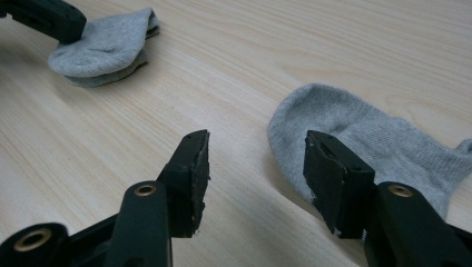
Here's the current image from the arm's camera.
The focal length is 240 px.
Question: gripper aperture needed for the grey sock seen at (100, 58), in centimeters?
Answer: Roughly 8.5 centimetres

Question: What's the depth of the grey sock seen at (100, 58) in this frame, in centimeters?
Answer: Roughly 16.8 centimetres

